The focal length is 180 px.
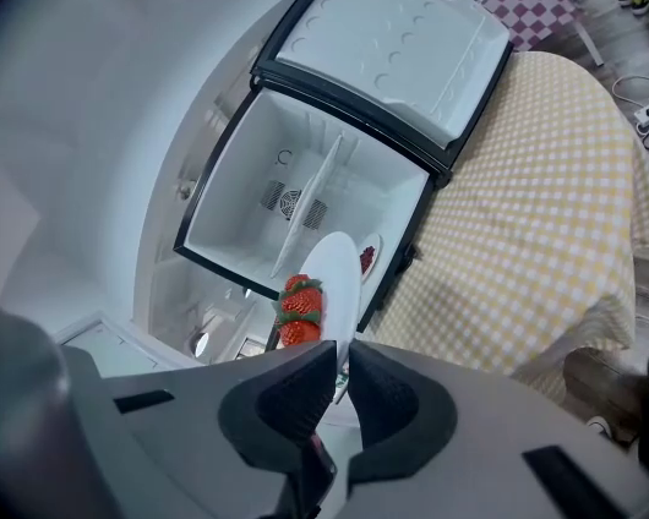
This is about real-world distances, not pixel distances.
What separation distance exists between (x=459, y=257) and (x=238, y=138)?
0.488 meters

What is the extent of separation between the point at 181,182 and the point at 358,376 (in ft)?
11.458

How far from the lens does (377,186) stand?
1.774ft

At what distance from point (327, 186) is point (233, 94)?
3827mm

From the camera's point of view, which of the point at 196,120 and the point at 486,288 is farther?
the point at 196,120

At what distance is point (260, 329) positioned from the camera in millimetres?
4136

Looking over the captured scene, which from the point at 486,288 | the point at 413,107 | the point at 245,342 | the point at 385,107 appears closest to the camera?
the point at 486,288

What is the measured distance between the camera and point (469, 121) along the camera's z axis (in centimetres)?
23.0

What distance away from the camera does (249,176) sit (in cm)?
46.1

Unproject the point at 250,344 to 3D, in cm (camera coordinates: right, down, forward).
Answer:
(-180.0, 204.8, 416.5)

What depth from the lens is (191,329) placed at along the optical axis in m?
3.635

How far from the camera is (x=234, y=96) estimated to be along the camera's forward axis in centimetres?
259.0

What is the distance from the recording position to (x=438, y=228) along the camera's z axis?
33.9cm

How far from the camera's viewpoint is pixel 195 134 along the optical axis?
2369 mm

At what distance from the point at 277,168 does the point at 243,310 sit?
4.125 m

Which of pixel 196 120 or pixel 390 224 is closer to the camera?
pixel 390 224

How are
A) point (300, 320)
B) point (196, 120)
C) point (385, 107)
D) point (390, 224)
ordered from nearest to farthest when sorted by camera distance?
point (300, 320) → point (385, 107) → point (390, 224) → point (196, 120)

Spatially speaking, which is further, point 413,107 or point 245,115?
point 245,115

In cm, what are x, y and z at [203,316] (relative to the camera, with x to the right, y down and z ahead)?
(-277.7, 131.6, 384.2)

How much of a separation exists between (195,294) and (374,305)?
4525 millimetres

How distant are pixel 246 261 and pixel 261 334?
4.330 meters

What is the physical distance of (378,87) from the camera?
0.834 feet

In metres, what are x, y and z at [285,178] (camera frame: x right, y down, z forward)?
(-0.122, -0.249, 0.538)
